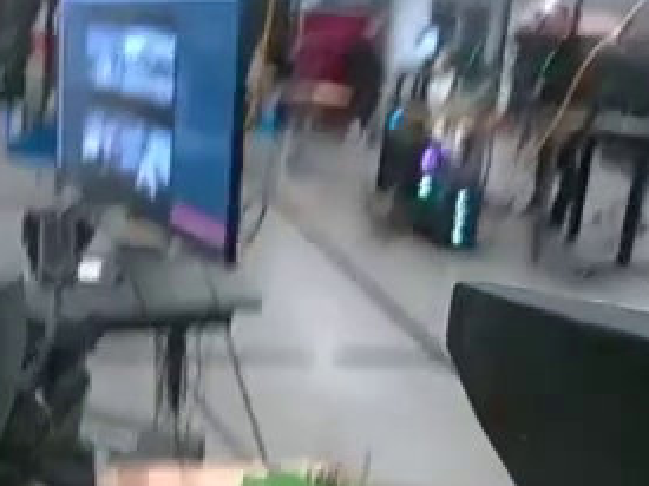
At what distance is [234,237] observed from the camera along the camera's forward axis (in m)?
1.123

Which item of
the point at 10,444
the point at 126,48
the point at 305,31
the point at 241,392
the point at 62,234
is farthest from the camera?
the point at 305,31

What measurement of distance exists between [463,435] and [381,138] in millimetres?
2898

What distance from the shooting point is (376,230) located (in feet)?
18.355

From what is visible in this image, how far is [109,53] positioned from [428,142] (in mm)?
4391

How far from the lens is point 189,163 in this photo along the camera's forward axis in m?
1.164

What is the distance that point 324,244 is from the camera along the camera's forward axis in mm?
5179

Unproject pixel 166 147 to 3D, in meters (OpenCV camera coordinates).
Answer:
(-0.255, -0.154, 1.208)

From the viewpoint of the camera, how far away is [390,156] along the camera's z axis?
5.608 meters

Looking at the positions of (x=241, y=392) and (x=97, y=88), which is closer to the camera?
(x=97, y=88)

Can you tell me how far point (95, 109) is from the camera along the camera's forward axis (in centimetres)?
139.7

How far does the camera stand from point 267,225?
529.3 centimetres

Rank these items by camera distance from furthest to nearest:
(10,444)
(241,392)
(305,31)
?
(305,31) > (241,392) > (10,444)

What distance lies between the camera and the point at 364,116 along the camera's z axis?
5.520 m

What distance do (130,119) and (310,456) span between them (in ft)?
5.900

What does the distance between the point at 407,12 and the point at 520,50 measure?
806mm

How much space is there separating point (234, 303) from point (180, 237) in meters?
0.192

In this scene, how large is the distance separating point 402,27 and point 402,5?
0.142 m

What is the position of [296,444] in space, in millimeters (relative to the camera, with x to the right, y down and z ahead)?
(-117, 721, 2852)

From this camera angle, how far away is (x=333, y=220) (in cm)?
561.1

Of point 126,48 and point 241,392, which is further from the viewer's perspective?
point 241,392

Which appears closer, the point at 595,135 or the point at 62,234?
the point at 62,234

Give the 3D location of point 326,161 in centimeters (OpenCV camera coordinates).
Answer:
(-0.4, -60.7, 576.6)
